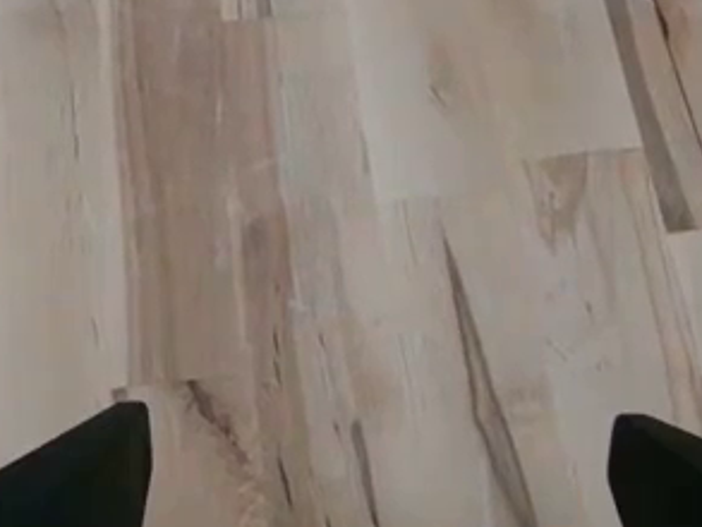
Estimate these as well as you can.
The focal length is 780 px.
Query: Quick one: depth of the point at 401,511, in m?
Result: 0.221
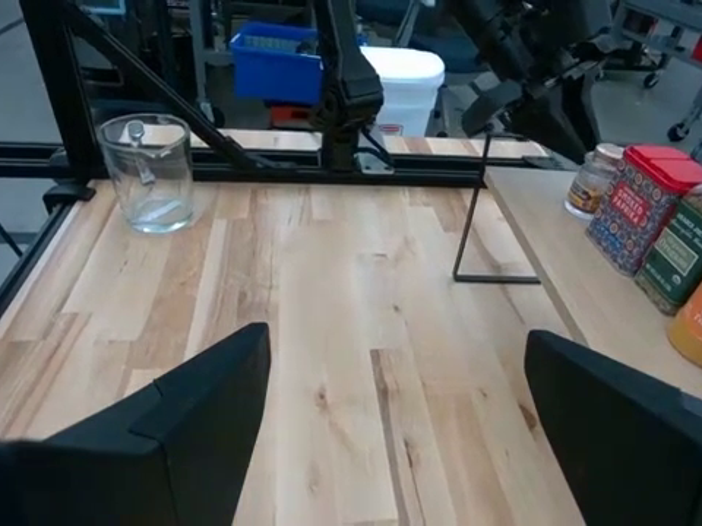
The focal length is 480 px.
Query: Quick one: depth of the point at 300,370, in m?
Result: 0.451
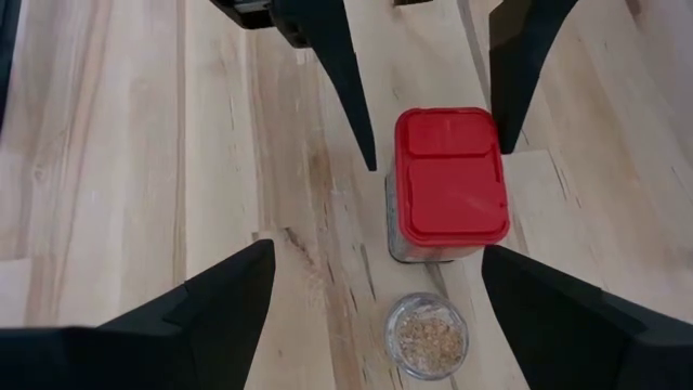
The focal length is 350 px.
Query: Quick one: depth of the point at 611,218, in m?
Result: 0.231
